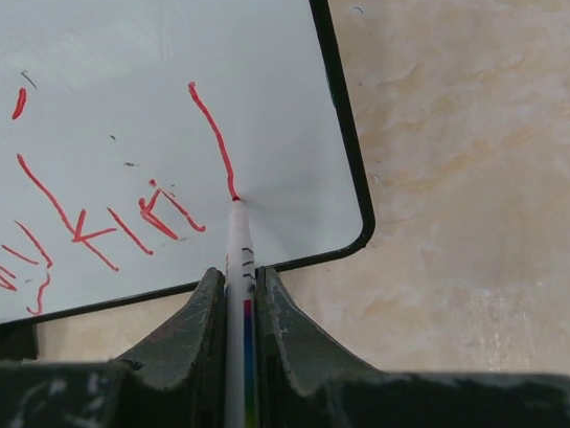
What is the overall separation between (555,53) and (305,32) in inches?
6.79

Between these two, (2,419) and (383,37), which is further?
(383,37)

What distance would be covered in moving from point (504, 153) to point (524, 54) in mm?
58

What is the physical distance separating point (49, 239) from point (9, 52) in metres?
0.09

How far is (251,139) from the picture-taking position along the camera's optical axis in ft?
0.60

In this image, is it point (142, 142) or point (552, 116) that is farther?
point (552, 116)

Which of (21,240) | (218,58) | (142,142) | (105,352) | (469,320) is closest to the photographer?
(218,58)

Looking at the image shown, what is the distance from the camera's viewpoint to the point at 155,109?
0.17 m

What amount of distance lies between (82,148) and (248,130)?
69mm

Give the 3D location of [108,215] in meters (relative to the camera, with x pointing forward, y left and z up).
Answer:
(0.205, 0.082, 0.000)

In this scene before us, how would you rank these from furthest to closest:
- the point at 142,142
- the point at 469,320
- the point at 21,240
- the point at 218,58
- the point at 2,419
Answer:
the point at 469,320 > the point at 21,240 > the point at 142,142 > the point at 218,58 > the point at 2,419

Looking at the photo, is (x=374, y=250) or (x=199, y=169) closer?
(x=199, y=169)

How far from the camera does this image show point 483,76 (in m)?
0.26

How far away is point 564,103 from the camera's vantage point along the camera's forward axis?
248 millimetres

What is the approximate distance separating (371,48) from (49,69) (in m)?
0.19

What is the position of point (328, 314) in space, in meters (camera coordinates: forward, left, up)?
(0.248, -0.023, -0.055)

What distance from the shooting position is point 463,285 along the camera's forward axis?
239mm

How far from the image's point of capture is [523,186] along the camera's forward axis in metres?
0.24

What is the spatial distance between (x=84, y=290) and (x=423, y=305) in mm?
181

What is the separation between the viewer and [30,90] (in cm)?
16.3

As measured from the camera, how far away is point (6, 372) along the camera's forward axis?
32 mm

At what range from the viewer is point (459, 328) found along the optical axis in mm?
235

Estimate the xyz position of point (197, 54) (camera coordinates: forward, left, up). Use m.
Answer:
(0.160, 0.032, 0.057)
